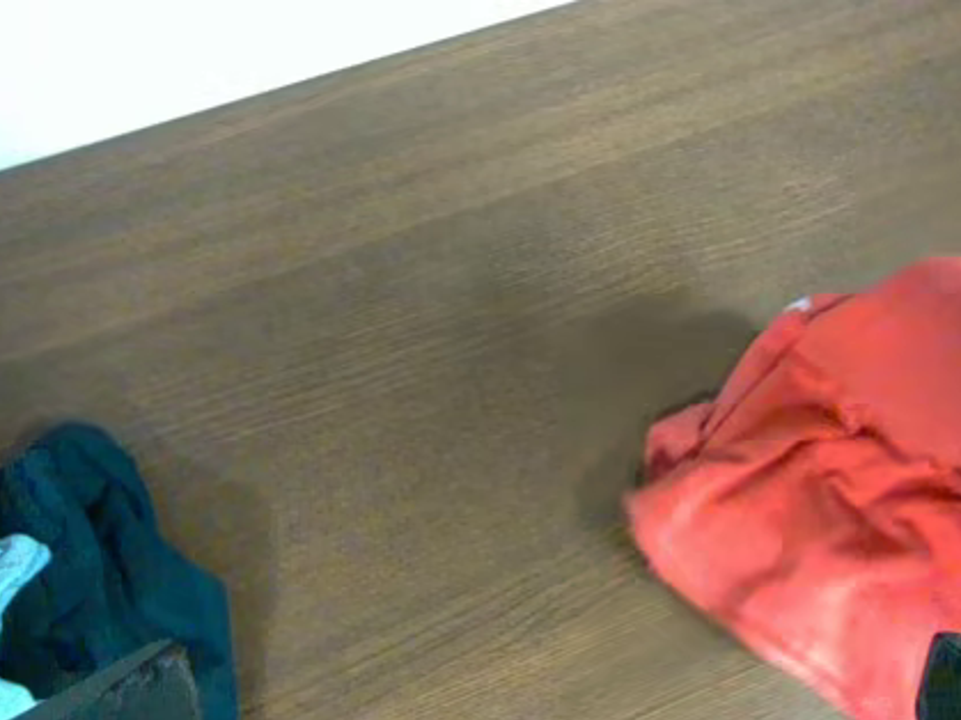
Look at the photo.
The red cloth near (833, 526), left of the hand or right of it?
Right

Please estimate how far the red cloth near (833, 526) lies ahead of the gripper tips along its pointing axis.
About 26.0 centimetres

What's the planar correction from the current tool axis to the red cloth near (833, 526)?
14.4 centimetres to the right, 15.6 centimetres down

